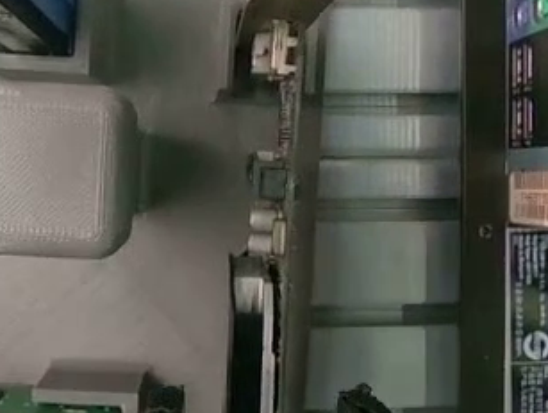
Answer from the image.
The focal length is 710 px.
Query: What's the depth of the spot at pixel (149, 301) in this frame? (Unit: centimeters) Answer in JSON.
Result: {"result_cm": 25.5}
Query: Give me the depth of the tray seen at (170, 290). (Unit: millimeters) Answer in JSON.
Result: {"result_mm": 256}
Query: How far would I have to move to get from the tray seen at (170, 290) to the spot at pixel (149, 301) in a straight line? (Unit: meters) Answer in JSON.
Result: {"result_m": 0.009}
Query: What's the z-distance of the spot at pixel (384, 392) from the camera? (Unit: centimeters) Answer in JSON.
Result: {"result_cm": 27.0}
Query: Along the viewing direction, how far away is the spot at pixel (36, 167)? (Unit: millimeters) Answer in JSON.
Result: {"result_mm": 112}
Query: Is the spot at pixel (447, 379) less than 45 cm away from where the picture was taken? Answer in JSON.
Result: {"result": true}
